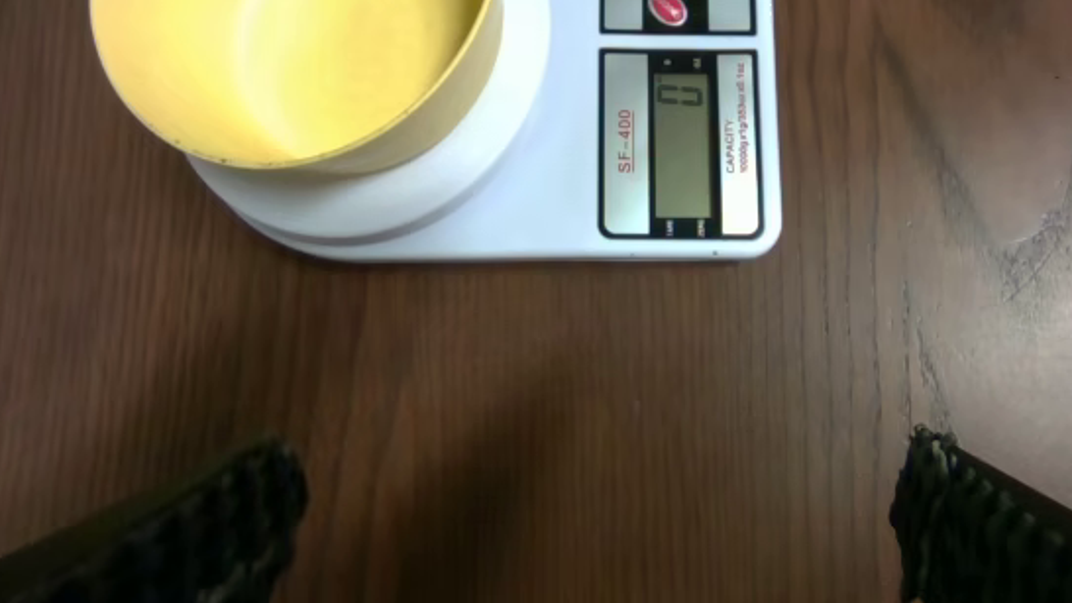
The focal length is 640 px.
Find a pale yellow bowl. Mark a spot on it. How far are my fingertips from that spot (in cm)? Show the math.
Where the fingertips would meet: at (596, 478), depth ~ 9.5 cm
Pale yellow bowl: at (299, 12), depth ~ 21.8 cm
Forward = object depth - fingertip depth = 21.8 - 9.5 = 12.3 cm
Right of the fingertips ~ -10.4 cm
Down from the fingertips ~ -11.6 cm
Straight-line distance = sqrt(forward**2 + right**2 + down**2) = sqrt(12.3**2 + (-10.4)**2 + (-11.6)**2) = 19.8 cm
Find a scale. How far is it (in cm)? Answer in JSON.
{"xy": [605, 164], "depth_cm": 21.8}
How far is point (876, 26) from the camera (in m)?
0.237
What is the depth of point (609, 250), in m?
0.212
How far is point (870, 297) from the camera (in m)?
0.220
